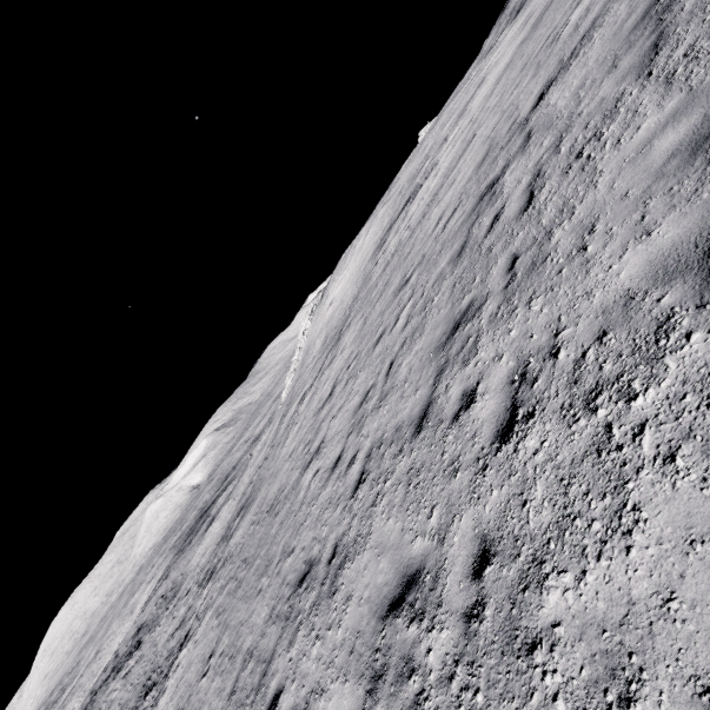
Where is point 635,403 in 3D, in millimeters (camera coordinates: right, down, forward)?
(2077, 356, 2817)

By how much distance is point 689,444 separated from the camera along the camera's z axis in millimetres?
2358

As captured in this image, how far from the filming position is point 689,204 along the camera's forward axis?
3.20 metres

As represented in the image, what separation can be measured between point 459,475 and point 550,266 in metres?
2.80

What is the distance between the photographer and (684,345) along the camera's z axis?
8.77 ft

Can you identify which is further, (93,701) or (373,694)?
(93,701)

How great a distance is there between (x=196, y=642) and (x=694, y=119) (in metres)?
21.8

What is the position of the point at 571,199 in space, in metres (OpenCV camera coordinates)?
(2.89, -2.07, 5.03)

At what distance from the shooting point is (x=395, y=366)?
881cm

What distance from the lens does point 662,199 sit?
3.51 meters

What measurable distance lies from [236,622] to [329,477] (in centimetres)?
602

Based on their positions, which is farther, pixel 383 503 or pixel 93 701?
pixel 93 701

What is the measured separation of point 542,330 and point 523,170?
455 centimetres

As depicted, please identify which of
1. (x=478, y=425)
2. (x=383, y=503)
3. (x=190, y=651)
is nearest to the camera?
(x=478, y=425)

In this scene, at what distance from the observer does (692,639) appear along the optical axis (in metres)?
1.93

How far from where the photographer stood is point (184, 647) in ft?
60.9

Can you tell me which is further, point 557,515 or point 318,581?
point 318,581

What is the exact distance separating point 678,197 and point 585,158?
231cm

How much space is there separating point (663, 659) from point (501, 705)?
126 centimetres

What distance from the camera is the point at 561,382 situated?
11.9 ft

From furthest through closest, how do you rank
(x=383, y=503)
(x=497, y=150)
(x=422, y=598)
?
(x=497, y=150) → (x=383, y=503) → (x=422, y=598)

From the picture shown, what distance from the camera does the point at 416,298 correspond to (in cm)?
990

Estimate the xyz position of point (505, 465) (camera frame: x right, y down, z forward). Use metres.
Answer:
(1.50, 1.10, 3.78)
